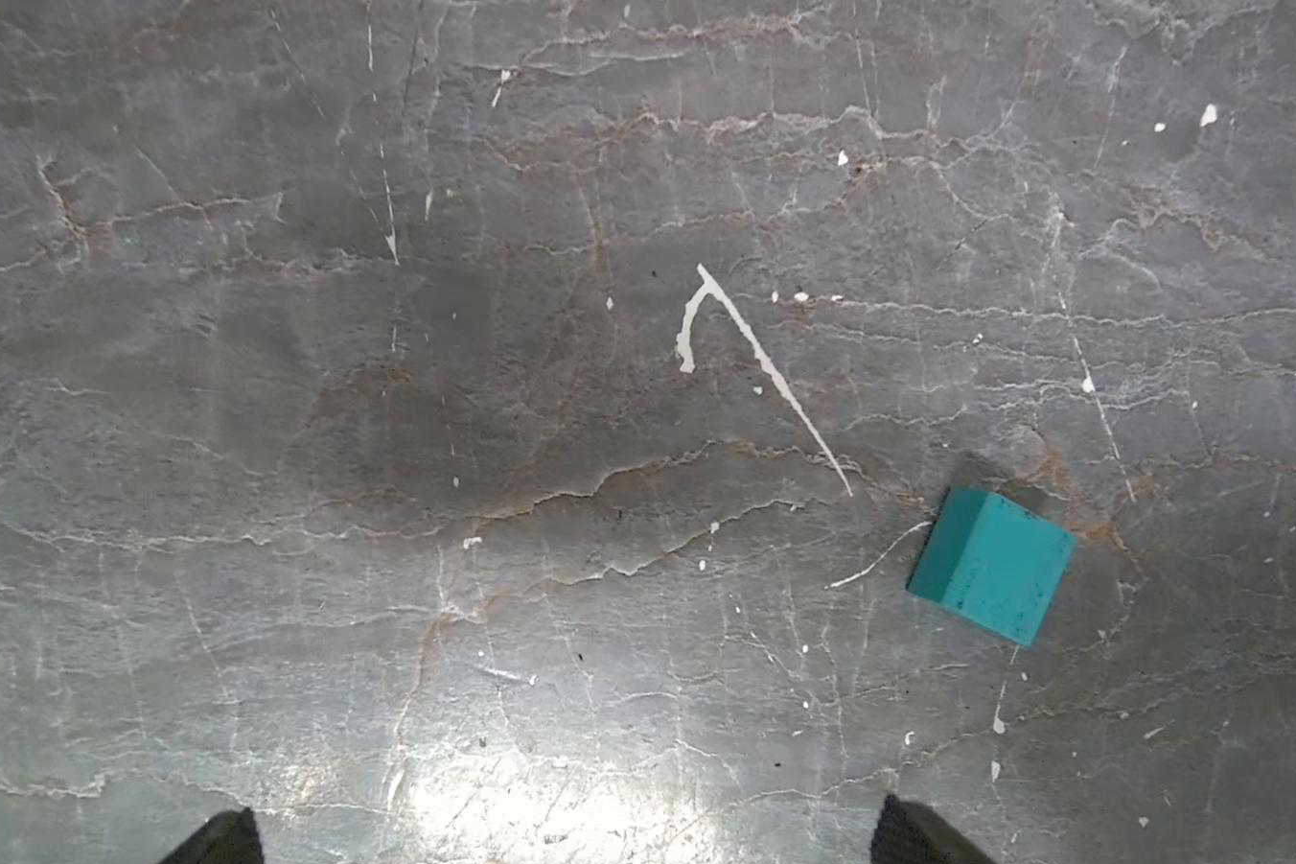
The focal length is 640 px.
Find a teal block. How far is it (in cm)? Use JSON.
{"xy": [991, 568], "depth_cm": 16.5}
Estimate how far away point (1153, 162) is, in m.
0.179
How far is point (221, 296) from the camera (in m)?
0.149
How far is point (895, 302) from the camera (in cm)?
17.1
